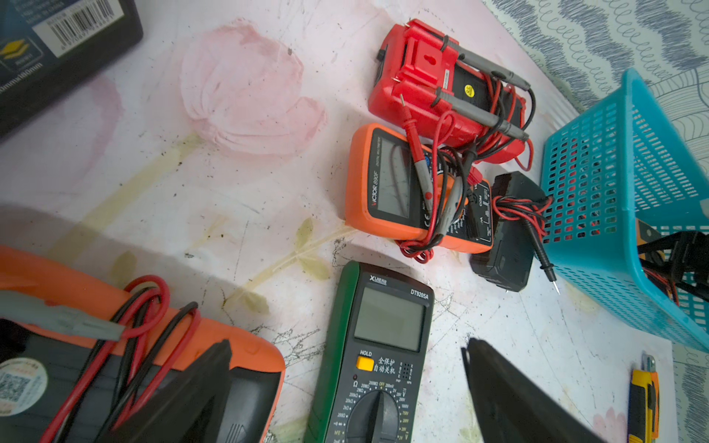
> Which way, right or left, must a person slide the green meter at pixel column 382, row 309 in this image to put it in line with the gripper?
left
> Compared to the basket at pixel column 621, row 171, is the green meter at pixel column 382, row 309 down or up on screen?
down
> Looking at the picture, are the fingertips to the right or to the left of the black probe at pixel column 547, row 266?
left
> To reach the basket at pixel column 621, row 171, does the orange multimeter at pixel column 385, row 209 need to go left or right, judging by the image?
right
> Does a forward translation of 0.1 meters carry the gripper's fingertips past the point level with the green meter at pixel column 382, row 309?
yes
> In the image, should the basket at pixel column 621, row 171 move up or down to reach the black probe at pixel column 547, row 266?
down
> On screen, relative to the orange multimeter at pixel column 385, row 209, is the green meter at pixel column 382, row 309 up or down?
down
